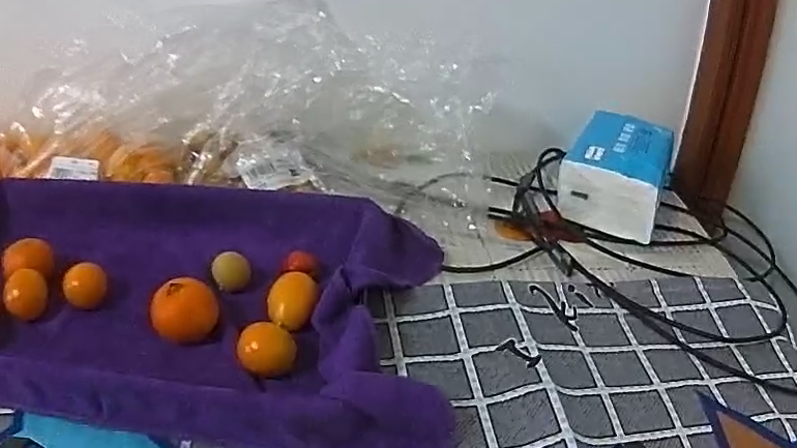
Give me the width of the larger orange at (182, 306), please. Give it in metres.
0.044 m
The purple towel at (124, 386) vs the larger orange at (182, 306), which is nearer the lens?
The purple towel
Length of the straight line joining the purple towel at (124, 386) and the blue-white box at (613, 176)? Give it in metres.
0.398 m
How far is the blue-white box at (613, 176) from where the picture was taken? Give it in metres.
0.479 m
